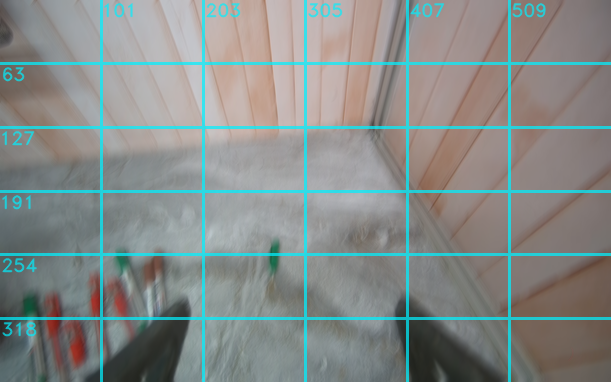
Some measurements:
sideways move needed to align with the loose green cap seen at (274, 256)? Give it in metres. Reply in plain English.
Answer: About 0.023m left.
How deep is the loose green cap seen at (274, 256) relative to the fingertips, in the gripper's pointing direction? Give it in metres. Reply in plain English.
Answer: I'd say 0.193m.
